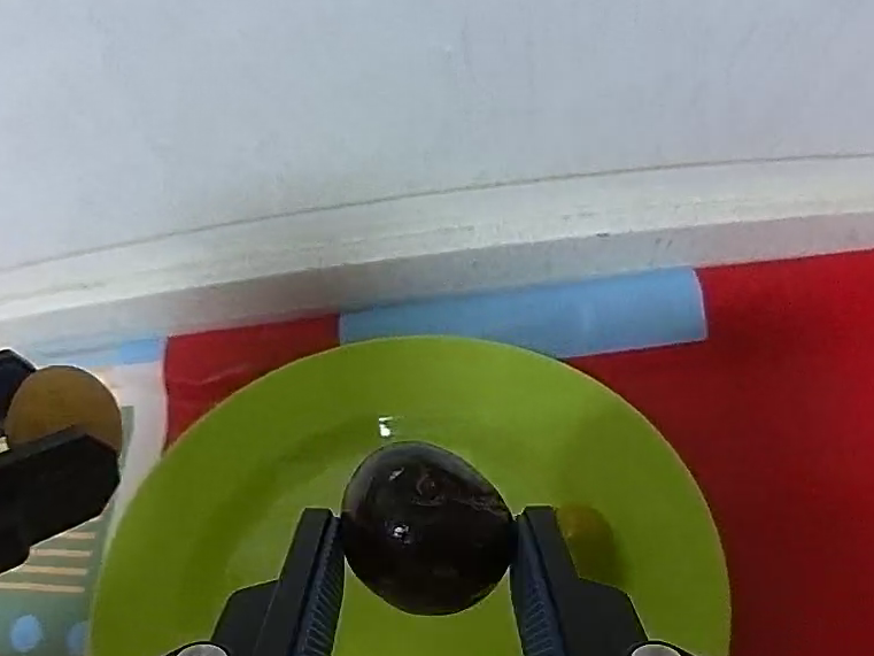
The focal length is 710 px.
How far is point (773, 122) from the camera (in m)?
0.256
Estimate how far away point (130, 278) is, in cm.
31.1
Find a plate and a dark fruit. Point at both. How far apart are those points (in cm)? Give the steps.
Plate: pixel (187, 583), depth: about 23.9 cm
Dark fruit: pixel (431, 531), depth: about 10.5 cm
Offset across the image: about 10.7 cm
Depth offset = 23.9 - 10.5 = 13.4 cm
Distance = sqrt(offset across the image^2 + depth offset^2) = sqrt(10.7^2 + 13.4^2) = 17.1 cm
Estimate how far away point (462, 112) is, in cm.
25.8
